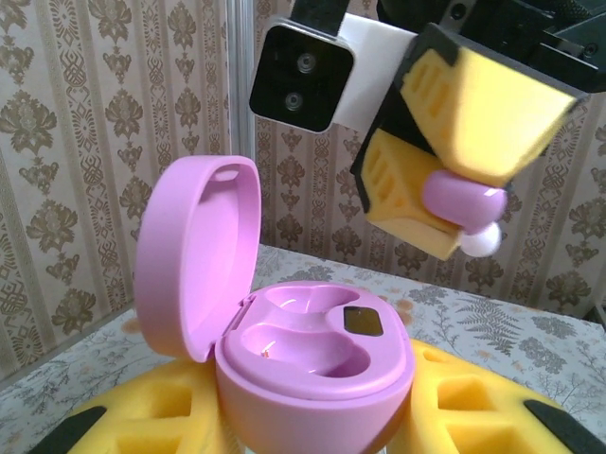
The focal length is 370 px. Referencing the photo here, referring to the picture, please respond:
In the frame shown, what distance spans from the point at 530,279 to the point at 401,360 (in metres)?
0.734

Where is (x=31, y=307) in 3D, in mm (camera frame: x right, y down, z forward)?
(-366, 107, 486)

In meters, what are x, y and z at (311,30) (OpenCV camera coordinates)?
(0.002, -0.086, 0.159)

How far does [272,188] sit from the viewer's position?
852mm

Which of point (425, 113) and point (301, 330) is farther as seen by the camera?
point (425, 113)

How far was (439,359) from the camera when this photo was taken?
7.7cm

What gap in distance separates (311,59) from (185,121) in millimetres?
579

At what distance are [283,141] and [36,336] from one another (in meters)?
0.552

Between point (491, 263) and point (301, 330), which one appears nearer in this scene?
point (301, 330)

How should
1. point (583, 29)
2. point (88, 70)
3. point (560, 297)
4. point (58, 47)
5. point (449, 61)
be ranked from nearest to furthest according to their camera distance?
point (449, 61) < point (583, 29) < point (58, 47) < point (88, 70) < point (560, 297)

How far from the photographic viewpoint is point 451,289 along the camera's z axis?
0.680m

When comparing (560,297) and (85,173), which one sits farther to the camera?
(560,297)

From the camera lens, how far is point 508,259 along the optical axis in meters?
0.683

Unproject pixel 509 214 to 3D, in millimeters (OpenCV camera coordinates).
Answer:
(364, -24, 656)

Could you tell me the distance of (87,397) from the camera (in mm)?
429

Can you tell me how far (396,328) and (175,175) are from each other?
0.055 meters

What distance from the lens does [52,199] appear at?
1.592ft

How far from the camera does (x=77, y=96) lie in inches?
19.28

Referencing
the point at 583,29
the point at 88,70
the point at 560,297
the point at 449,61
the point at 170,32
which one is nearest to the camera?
the point at 449,61

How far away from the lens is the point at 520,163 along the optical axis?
96 mm

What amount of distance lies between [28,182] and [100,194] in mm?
102

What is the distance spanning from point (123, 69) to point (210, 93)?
20.3 cm

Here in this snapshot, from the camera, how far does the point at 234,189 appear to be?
0.317 ft
